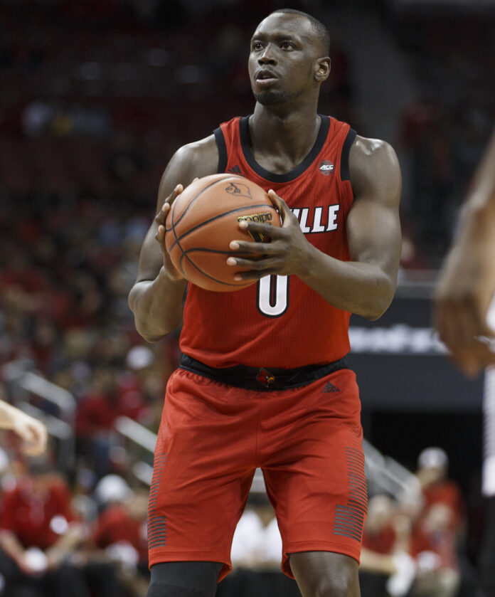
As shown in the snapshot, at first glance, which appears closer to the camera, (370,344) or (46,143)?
(370,344)

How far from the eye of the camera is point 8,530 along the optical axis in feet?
56.2

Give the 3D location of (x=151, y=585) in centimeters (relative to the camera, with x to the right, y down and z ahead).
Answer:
(-33, 98, 654)

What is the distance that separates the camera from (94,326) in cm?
2628

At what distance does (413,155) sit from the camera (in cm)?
3153

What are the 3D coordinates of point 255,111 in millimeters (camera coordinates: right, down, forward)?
(33, -749, 7629)

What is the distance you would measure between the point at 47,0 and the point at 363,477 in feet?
101

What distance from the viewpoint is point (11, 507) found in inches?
680

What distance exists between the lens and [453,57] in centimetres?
3819

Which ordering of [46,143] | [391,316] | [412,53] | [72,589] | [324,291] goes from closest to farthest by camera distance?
[324,291], [72,589], [391,316], [46,143], [412,53]

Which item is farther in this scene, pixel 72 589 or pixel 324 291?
pixel 72 589

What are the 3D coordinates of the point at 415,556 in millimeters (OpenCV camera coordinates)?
(1752, 2682, 19844)

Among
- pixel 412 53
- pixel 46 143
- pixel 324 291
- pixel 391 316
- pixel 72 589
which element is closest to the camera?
pixel 324 291

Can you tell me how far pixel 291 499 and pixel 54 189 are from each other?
25.0 m

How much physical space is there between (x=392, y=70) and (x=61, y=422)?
16.3 m

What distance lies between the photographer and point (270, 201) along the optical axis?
6258 millimetres

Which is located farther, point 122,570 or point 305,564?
point 122,570

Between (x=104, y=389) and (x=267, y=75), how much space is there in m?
15.3

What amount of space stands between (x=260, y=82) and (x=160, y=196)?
61cm

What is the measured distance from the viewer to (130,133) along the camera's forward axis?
33.0m

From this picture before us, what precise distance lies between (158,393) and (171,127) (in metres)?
11.1

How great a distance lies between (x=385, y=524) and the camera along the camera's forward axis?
1945 cm

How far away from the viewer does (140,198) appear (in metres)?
31.7
